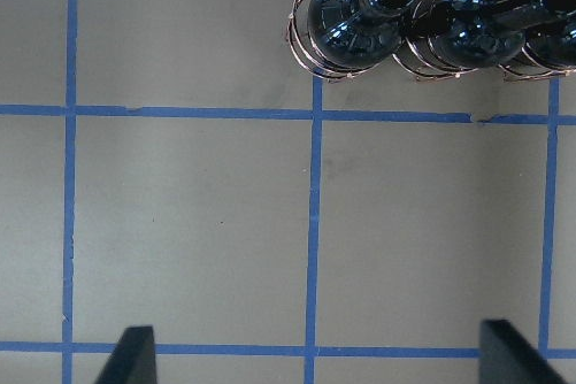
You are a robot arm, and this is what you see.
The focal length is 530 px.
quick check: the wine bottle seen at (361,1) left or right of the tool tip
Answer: right
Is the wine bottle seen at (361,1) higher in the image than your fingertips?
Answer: yes
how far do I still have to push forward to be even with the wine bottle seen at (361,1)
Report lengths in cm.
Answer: about 15.3 centimetres
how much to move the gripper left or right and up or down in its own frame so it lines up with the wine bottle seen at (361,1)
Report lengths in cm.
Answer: right: 3.7 centimetres, up: 12.3 centimetres
